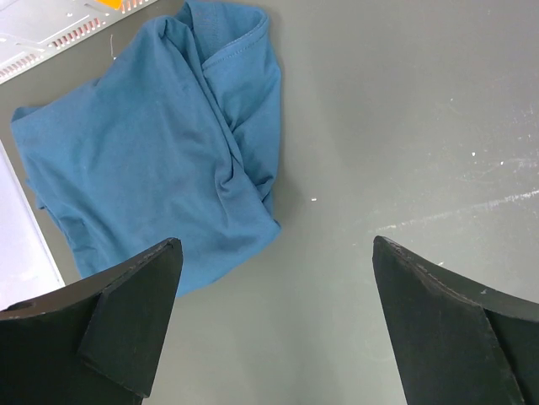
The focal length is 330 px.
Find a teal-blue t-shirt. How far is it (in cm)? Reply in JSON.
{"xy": [160, 160], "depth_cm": 29.1}
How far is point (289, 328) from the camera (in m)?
0.33
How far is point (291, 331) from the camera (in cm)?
32.8
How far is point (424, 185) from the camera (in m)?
0.27
